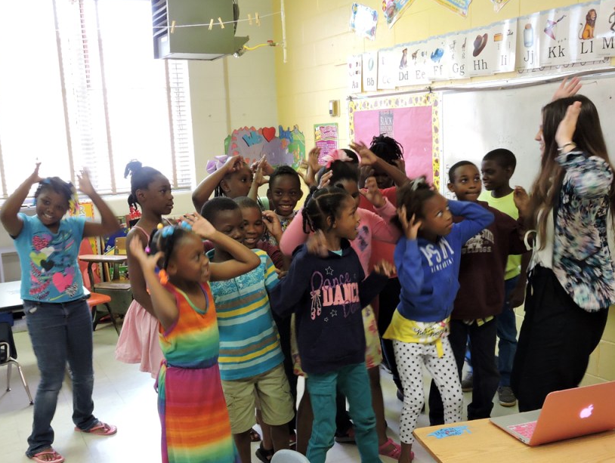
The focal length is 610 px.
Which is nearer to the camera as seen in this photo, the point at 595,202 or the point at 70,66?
the point at 595,202

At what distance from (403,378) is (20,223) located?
6.18 ft

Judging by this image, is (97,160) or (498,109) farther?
(97,160)

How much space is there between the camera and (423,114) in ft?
13.8

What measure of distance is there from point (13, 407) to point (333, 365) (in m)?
2.46

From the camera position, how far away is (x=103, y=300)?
456 centimetres

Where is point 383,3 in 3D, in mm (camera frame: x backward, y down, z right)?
(-4504, -1666, 556)

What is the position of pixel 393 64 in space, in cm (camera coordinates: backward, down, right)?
(-446, -121, 62)

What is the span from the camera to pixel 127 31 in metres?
5.88

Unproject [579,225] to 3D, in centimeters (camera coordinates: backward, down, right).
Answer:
(-202, -2, 91)

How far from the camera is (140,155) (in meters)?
6.09

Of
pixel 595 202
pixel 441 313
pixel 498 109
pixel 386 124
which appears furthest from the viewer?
pixel 386 124

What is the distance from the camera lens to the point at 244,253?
2.09 meters

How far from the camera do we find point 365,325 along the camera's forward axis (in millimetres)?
2478

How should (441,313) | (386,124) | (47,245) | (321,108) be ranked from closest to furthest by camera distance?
(441,313) < (47,245) < (386,124) < (321,108)

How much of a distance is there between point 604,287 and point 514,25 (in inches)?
75.1

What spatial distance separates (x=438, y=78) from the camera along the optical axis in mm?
4025

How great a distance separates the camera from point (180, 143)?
244 inches

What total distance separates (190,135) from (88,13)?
1.40 metres

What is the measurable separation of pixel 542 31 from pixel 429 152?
1170mm

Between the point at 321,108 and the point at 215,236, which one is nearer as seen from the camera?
the point at 215,236

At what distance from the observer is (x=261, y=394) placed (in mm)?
2322

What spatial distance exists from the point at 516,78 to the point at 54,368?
2878 millimetres
